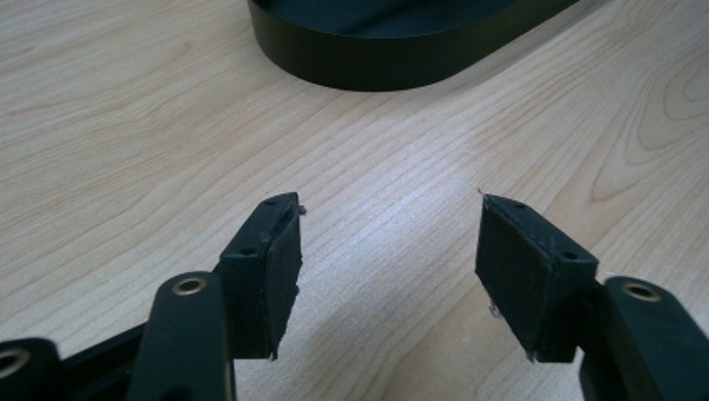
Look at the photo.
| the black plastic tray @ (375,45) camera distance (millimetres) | 172 |
